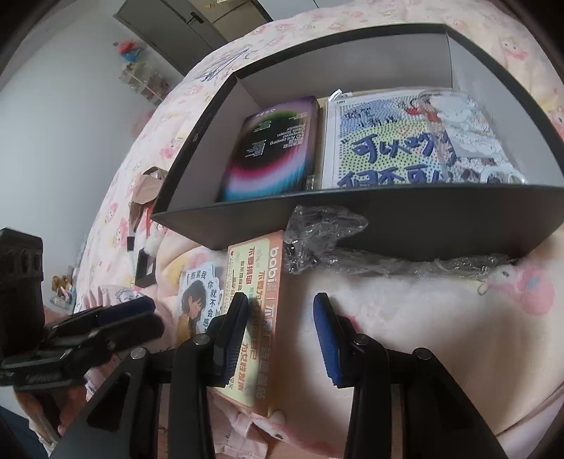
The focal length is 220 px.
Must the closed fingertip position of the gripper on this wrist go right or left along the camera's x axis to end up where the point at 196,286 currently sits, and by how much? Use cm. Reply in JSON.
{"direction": "left", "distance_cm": 7.0}

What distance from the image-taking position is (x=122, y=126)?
1.566 metres

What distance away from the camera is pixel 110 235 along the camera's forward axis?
480 mm

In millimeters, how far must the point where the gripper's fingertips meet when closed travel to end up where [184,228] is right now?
98

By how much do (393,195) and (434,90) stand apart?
0.620ft

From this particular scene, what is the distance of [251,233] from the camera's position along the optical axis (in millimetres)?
139

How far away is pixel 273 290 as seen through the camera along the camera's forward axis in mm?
113

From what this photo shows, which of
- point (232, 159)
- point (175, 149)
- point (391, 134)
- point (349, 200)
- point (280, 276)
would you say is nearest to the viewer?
point (349, 200)

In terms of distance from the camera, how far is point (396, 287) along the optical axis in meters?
0.109

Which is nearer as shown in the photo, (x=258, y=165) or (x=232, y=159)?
(x=258, y=165)

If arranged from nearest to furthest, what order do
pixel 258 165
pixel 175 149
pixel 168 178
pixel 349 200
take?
pixel 349 200
pixel 168 178
pixel 258 165
pixel 175 149

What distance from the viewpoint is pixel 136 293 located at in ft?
0.735

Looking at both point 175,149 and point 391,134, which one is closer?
point 391,134

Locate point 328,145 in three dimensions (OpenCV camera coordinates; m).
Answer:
(0.044, -0.085, 0.179)

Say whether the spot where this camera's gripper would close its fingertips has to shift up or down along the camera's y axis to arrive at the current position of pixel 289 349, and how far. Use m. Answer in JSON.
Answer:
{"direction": "down", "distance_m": 0.021}

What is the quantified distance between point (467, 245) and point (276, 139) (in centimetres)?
19.6

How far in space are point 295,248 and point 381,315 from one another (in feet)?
0.193

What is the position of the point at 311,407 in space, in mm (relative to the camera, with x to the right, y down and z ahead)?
(16, 86, 87)

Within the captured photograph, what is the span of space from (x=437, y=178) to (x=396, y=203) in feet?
0.287

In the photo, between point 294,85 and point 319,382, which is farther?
point 294,85

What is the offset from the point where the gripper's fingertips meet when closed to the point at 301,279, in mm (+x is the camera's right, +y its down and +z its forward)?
(12, -13, 3)

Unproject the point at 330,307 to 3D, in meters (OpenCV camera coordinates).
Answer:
(0.025, 0.033, 0.102)

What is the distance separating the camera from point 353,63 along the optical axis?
186mm

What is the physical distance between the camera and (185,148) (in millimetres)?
187

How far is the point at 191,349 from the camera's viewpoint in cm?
6.9

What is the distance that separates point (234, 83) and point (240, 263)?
0.820 ft

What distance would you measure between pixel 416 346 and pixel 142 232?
46.4 cm
